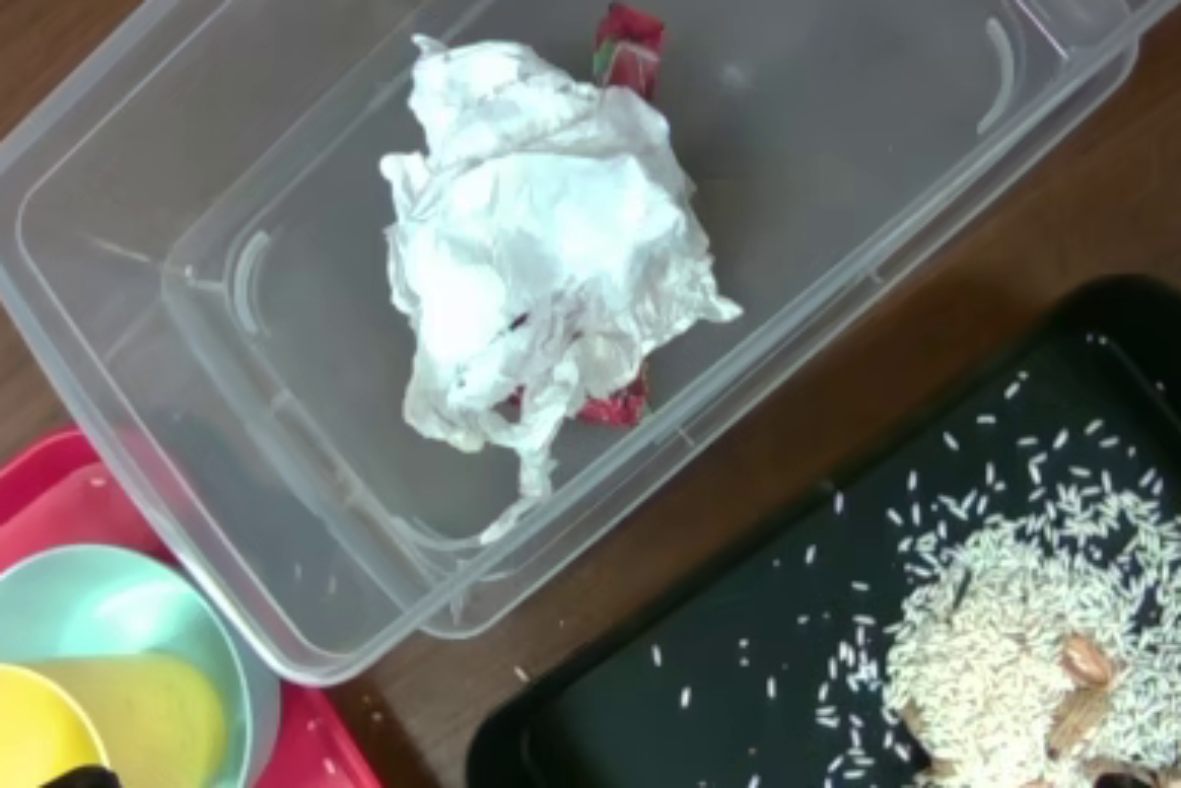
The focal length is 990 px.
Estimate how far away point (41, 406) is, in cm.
39.2
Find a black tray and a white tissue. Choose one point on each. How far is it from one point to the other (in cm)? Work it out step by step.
Black tray: pixel (607, 774), depth ≈ 35.1 cm
White tissue: pixel (546, 235), depth ≈ 31.2 cm
Offset in the image plane ≈ 18.4 cm
Depth offset = 35.1 − 31.2 = 3.9 cm
Distance = √(offset in the image plane² + depth offset²) = √(18.4² + 3.9²) = 18.8 cm
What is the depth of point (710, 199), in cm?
35.2
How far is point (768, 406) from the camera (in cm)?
34.9
